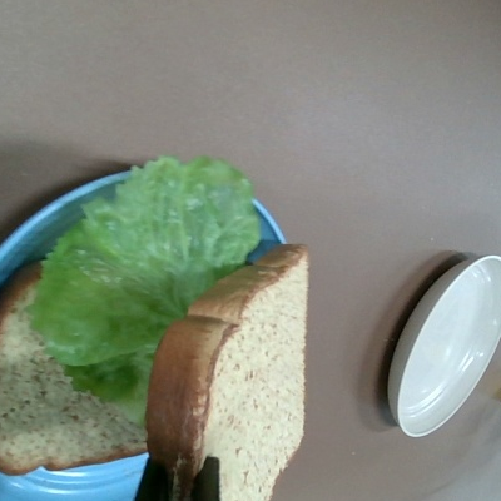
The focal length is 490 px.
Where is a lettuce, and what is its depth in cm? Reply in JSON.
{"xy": [148, 248], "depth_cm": 18.3}
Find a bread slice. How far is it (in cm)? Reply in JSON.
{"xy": [226, 401], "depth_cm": 15.2}
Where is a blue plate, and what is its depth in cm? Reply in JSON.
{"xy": [59, 499], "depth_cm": 25.7}
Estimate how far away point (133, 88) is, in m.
0.22
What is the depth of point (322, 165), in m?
0.31
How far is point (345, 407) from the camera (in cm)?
44.5
